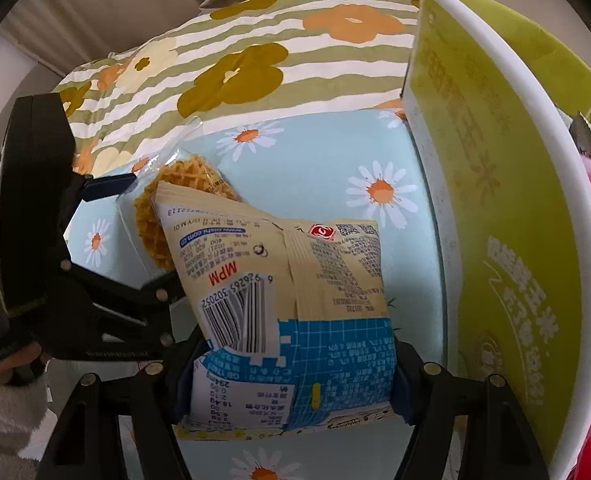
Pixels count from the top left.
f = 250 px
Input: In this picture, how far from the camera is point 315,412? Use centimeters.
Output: 7.2
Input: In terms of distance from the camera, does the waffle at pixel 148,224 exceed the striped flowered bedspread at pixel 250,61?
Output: No
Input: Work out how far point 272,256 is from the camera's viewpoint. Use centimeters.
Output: 8.8
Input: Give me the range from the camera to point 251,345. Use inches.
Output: 2.8
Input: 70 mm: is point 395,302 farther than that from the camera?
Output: Yes
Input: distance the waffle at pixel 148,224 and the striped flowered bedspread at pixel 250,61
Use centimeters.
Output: 53.3
